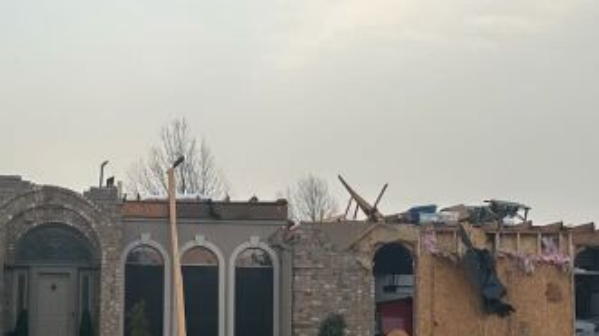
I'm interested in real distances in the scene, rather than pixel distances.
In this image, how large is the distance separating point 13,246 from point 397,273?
33.6 feet

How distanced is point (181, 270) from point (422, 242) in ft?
19.2

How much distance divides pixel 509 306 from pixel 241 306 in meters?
6.47

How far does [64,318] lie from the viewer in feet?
62.0

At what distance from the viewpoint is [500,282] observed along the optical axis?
21.9 m

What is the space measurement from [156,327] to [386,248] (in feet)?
23.1

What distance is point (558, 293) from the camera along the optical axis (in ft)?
73.9

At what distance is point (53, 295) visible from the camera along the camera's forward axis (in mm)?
18883

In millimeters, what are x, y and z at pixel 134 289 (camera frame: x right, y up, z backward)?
(-3594, -2665, -19205)

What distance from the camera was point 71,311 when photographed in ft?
62.2

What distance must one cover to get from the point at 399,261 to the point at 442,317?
111 inches

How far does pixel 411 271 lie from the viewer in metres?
22.6

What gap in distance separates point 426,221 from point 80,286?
27.9 ft

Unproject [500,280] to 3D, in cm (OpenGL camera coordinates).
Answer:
(471, -273, -2201)

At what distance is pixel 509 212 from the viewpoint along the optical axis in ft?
77.4

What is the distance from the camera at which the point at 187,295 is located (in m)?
19.4

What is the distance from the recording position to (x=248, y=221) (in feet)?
66.0

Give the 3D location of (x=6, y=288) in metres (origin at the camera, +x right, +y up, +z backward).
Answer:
(-6.30, -2.57, -18.56)
